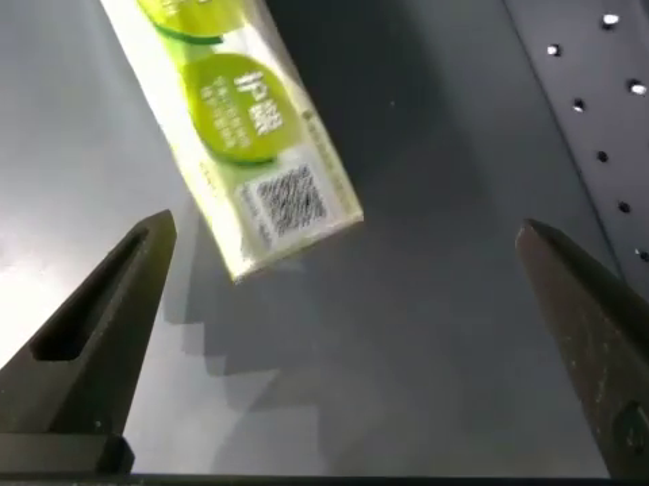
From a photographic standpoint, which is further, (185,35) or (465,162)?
(465,162)

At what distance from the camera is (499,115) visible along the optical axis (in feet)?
0.656

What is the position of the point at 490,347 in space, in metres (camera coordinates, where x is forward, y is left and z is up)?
(0.206, -0.076, -0.048)

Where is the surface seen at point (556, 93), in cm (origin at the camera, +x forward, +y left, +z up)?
(19.2, -10.0, 6.5)

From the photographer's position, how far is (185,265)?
0.578ft

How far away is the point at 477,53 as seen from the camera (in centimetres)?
19.8

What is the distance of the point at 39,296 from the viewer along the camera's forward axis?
153mm

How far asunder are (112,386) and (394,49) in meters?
0.171

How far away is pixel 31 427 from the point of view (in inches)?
2.48

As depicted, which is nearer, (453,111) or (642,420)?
(642,420)

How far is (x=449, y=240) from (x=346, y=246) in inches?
1.86

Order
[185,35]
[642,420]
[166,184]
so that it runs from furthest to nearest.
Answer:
[166,184]
[185,35]
[642,420]

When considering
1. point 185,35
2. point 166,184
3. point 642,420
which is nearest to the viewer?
point 642,420

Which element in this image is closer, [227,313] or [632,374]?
[632,374]

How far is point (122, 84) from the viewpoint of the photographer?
0.522ft

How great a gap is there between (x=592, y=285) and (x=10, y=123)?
18.0 centimetres

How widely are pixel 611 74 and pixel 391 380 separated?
15.2cm

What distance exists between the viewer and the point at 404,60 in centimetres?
19.4

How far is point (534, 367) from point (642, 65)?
0.436ft

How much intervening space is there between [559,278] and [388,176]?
4.07 inches

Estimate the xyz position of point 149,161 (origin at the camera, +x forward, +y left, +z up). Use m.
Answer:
(0.162, 0.064, 0.030)

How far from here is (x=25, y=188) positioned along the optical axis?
0.493ft

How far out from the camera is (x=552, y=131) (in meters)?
0.203
